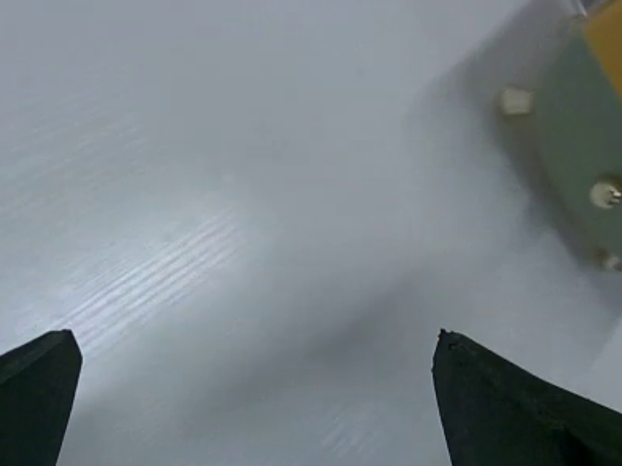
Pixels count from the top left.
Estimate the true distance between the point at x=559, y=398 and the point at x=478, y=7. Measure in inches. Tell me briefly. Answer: Roughly 18.2 inches.
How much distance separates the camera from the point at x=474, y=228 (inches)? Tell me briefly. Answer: Close to 17.6 inches.
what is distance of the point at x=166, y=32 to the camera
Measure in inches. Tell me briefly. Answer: Approximately 13.7 inches.
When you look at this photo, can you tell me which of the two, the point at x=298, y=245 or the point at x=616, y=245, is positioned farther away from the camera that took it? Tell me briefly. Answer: The point at x=616, y=245 is the farther one.
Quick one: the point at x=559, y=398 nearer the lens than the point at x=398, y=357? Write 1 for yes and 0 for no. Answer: 1
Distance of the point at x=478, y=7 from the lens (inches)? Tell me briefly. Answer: The depth is 19.8 inches.
